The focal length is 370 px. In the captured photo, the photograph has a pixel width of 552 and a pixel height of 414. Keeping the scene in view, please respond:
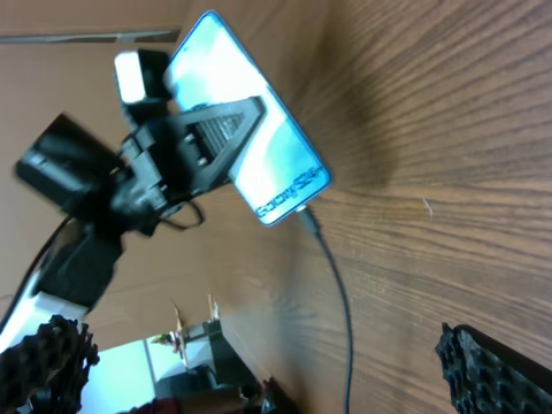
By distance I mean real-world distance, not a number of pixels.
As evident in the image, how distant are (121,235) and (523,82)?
0.33 m

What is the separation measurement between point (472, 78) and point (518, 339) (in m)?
0.16

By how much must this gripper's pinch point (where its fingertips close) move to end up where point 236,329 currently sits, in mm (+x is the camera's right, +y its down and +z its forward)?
(-96, 263, 813)

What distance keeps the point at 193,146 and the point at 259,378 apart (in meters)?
0.66

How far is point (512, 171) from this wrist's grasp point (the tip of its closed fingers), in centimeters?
18.6

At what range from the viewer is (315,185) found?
0.890 ft

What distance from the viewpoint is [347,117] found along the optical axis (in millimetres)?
340

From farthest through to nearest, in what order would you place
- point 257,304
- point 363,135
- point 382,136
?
point 257,304 > point 363,135 > point 382,136

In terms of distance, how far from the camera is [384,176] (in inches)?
12.23

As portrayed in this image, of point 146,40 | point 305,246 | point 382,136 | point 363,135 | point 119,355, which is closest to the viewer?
point 382,136

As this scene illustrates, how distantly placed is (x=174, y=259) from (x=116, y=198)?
0.74 meters

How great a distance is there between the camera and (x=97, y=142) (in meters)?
0.33

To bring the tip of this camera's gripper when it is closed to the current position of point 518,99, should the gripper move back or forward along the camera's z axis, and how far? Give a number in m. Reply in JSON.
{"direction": "forward", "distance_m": 0.105}

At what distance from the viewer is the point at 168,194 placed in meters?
0.29

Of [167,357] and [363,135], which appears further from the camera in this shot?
[167,357]

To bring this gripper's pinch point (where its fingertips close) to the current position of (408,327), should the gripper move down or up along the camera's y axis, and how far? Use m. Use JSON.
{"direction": "down", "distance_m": 0.068}

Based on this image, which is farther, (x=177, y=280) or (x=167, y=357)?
(x=167, y=357)

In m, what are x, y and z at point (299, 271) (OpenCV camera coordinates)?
(0.031, 0.087, 0.501)

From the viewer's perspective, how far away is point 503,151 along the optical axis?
0.700 feet

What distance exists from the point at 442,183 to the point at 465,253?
0.05 m

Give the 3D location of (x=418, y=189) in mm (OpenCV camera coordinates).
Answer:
(106, -13, 278)

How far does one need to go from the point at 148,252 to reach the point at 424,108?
0.92 metres

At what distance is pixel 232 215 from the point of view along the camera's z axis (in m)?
0.74

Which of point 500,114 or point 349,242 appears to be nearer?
point 500,114

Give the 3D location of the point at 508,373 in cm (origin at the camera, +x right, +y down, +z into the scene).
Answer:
(4.5, 3.2, 7.1)

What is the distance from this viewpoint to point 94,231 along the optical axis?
0.34 m

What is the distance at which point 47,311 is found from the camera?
33.6cm
